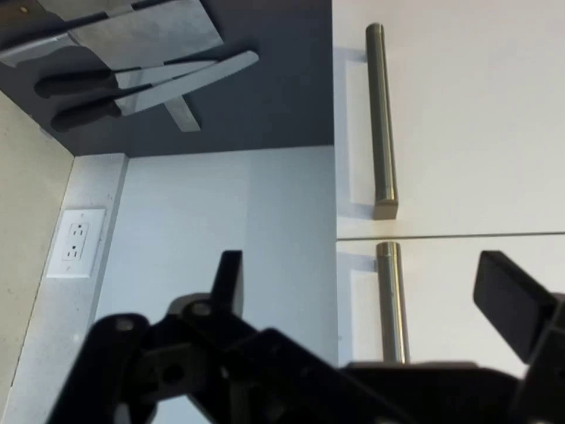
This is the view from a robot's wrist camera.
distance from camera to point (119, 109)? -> 63.7 centimeters
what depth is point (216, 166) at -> 74.5 centimeters
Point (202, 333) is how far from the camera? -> 10.4 centimeters
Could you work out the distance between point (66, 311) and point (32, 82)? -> 33.9 centimeters
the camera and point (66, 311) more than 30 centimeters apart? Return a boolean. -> true
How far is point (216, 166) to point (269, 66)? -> 23.5 centimeters
